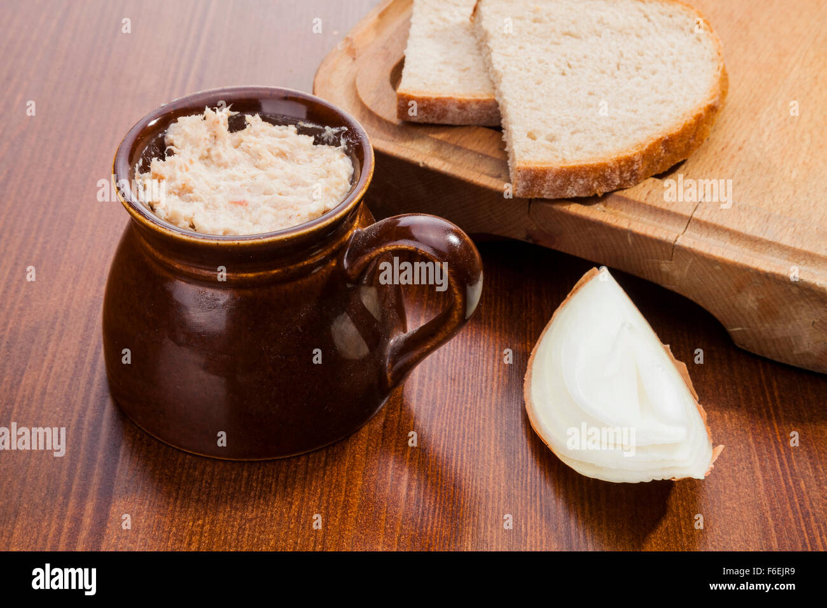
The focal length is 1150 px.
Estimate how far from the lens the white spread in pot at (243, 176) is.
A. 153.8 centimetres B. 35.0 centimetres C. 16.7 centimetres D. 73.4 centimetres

B

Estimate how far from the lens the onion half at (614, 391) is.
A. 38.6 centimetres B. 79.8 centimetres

A

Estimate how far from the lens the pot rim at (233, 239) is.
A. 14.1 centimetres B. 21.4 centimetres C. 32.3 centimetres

C

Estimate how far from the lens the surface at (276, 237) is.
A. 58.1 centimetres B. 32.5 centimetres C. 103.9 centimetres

B

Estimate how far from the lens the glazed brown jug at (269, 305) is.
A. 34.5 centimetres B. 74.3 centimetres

A

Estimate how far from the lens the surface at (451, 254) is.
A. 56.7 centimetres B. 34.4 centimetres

B

